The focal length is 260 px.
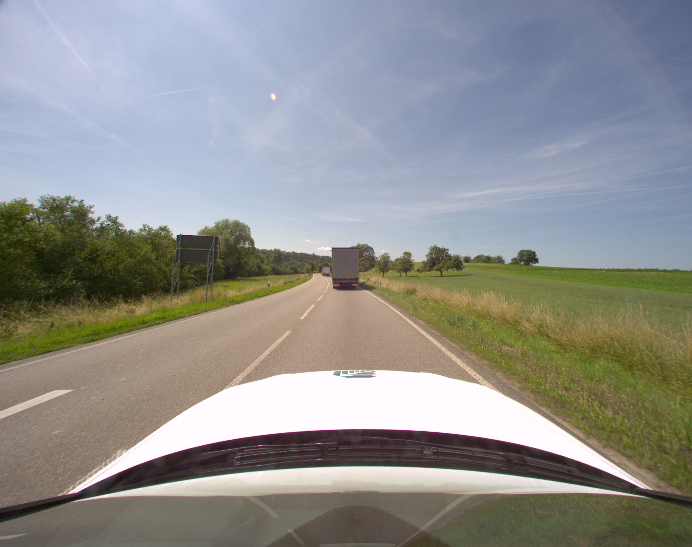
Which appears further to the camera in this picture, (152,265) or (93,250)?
(152,265)

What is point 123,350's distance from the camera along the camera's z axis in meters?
5.27

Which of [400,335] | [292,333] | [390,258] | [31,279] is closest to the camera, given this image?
[400,335]

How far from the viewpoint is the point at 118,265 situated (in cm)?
1650

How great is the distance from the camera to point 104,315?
28.7 feet

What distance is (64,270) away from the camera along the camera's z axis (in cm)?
1481

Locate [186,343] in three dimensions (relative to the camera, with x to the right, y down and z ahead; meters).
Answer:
(-3.67, 1.58, 5.77)

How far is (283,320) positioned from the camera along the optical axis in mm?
8631

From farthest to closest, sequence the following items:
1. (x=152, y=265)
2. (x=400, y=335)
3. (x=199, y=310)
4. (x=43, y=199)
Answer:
(x=152, y=265) → (x=43, y=199) → (x=199, y=310) → (x=400, y=335)

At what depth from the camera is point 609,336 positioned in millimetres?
4379

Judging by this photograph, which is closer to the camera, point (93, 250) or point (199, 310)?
point (199, 310)

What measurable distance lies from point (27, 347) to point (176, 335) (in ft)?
8.24

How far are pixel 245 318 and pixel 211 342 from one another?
11.3 feet

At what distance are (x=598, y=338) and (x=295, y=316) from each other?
26.4ft

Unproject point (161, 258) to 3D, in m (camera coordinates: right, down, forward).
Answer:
(-17.85, -1.21, 24.39)

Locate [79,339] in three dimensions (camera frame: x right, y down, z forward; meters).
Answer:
(-6.48, 1.58, 6.18)

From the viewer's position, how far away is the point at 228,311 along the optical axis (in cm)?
1113

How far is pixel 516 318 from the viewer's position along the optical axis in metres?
6.62

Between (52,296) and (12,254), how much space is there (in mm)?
4192

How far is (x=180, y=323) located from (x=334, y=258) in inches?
630

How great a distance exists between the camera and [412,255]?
2472 inches

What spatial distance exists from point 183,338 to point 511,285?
3179 cm

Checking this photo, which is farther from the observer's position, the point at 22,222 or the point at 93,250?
the point at 93,250
